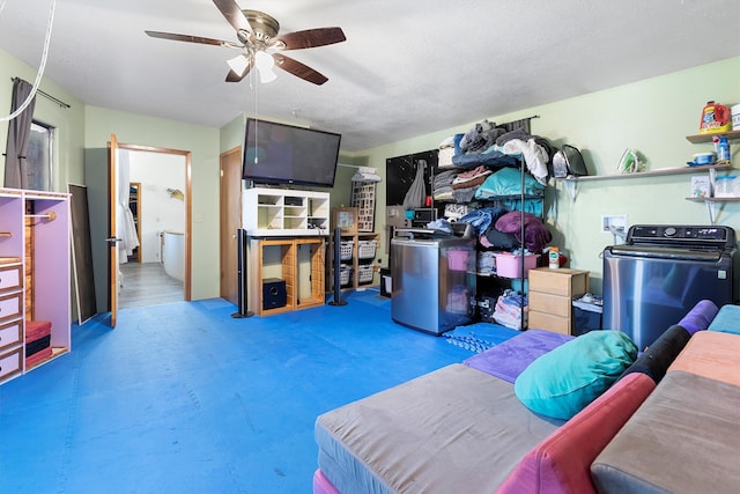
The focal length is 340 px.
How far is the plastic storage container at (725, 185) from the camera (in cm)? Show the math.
Endpoints: (715, 186), (739, 186)
Real span ≈ 19.2 cm
Span in pixels = 739 - 715 = 24 px
Depth = focal length × real span / span in pixels = 340 × 19.2 / 24 = 272.0 cm
